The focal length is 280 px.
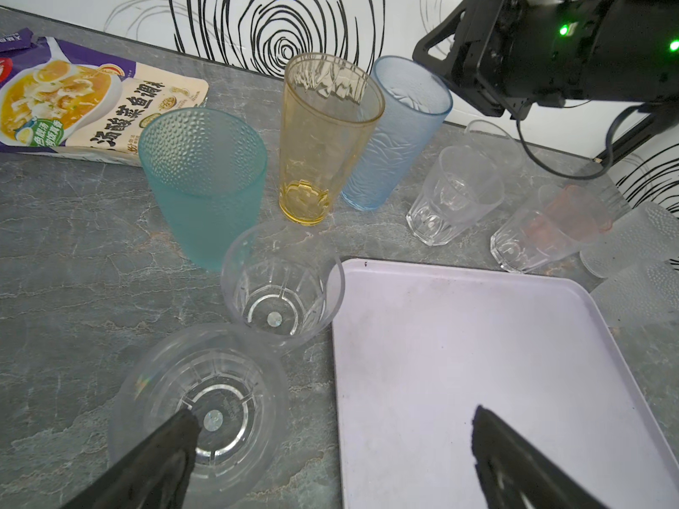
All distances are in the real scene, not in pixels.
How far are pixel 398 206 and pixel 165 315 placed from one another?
296mm

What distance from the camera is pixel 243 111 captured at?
0.39 metres

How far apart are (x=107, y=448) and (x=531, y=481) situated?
0.25 metres

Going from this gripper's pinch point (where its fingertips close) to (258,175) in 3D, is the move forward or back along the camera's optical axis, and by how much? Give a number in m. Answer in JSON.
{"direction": "forward", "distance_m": 0.099}

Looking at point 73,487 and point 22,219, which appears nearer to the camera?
point 73,487

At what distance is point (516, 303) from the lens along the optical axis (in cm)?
37.0

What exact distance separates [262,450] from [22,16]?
0.55 m

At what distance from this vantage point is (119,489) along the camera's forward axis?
61 millimetres

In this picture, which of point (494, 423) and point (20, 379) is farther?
point (20, 379)

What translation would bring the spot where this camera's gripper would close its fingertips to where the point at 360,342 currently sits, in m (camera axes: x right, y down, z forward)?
(0.022, 0.029, 0.184)

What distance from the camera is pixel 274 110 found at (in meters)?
0.41

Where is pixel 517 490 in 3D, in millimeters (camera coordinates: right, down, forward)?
(46, 56, 73)

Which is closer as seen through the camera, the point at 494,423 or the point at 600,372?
the point at 494,423

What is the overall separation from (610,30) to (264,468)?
0.35 metres

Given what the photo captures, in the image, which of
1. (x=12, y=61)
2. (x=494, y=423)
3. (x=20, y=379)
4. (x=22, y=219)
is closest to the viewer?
(x=494, y=423)

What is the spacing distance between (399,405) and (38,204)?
0.37 meters

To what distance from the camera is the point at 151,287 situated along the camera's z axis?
247mm

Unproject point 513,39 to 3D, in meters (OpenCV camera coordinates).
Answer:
(0.130, -0.151, 0.216)

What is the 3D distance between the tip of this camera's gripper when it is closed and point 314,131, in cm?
18.6

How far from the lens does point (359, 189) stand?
1.114ft

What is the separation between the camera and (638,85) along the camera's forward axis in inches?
6.91

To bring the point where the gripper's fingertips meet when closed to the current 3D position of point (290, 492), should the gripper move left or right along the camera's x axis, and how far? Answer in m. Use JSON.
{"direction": "left", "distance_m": 0.036}

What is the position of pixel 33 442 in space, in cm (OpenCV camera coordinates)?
(-19.9, 11.4, 18.1)

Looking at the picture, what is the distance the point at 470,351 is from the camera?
314 mm

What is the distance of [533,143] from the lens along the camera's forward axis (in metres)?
0.64

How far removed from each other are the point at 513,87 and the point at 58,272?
0.39 metres

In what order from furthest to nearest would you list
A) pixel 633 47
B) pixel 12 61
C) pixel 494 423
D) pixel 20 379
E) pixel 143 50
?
pixel 143 50, pixel 12 61, pixel 20 379, pixel 633 47, pixel 494 423
